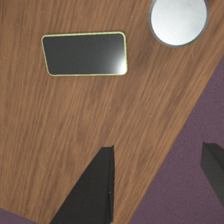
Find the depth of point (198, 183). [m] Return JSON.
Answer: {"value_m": 1.284}
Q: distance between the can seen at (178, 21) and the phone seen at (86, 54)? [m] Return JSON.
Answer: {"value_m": 0.197}
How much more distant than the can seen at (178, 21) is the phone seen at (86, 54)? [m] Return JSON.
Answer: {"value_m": 0.148}
